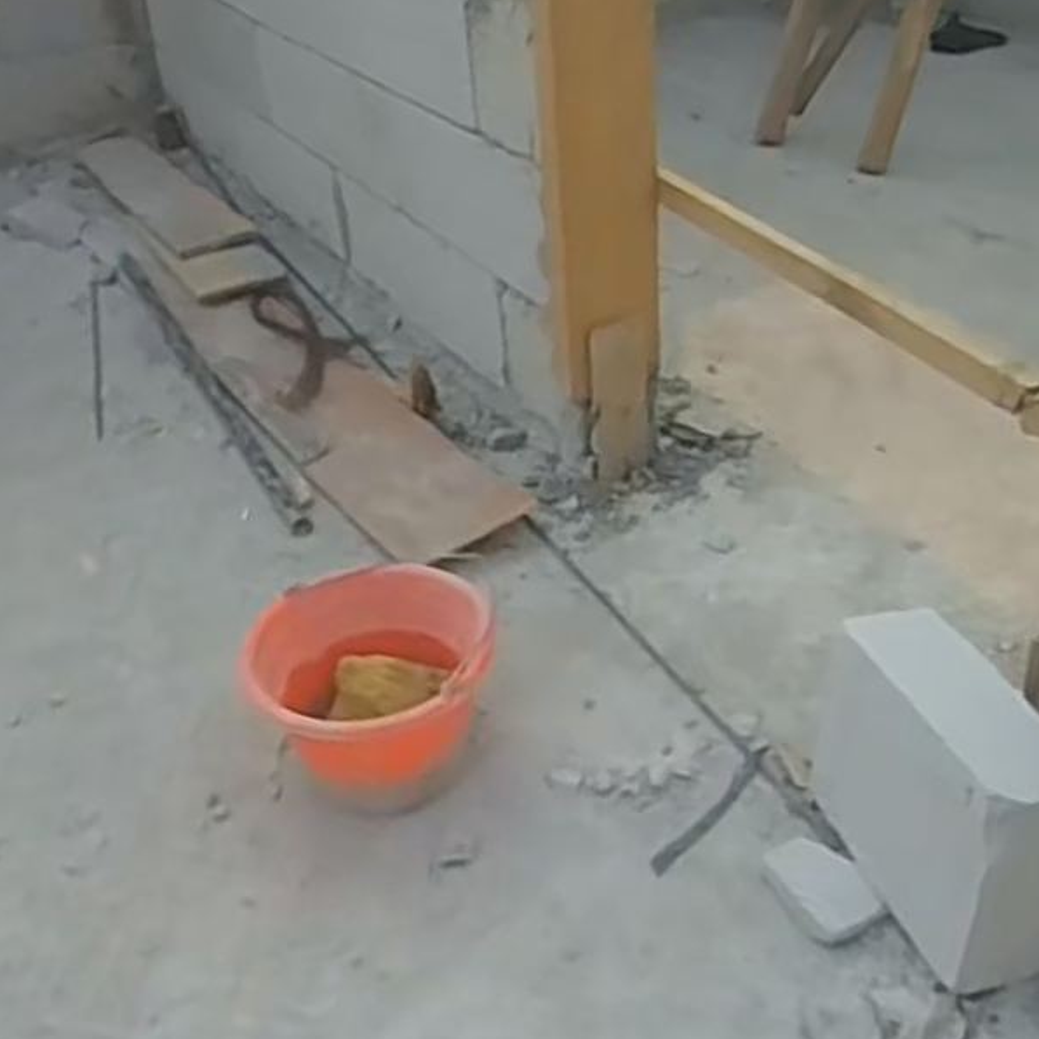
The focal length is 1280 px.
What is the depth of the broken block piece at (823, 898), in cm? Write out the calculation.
Edge pixels: (785, 840), (856, 937)
Actual span ≈ 10.4 cm
Apparent span = √((856 - 785)² + (937 - 840)²) = 120 px
Distance = focal length × actual span / apparent span = 1280 × 10.4 / 120 = 110.9 cm
